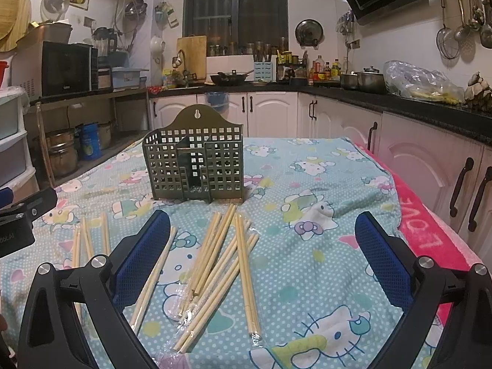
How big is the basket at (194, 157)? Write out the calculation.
True span ≈ 17.5 cm
Edges: (192, 105), (193, 199)
Apparent span = √((193 − 192)² + (199 − 105)²) = 94 px
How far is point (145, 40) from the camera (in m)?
1.792
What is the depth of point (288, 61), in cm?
215.9
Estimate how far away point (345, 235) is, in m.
0.286
